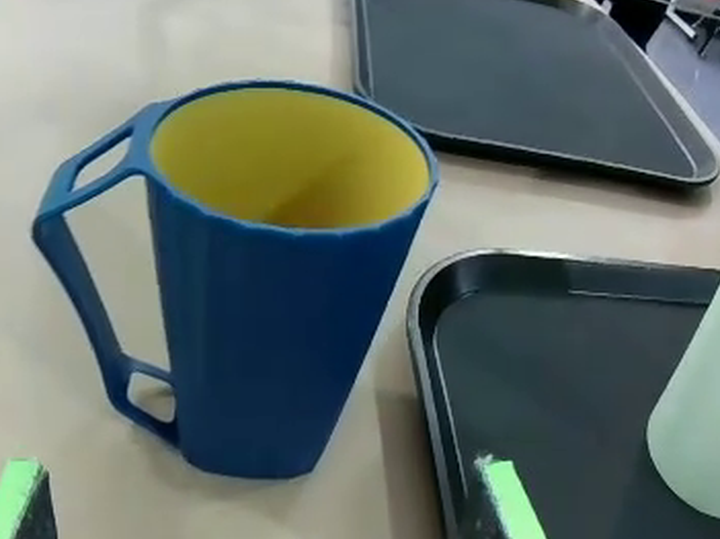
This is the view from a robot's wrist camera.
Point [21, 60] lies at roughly 44.7 centimetres from the camera.
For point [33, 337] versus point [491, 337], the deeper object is point [491, 337].
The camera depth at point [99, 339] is 22.4 centimetres.
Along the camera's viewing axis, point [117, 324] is 28.9 centimetres out.
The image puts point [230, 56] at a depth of 49.3 centimetres.
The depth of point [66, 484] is 22.9 centimetres.
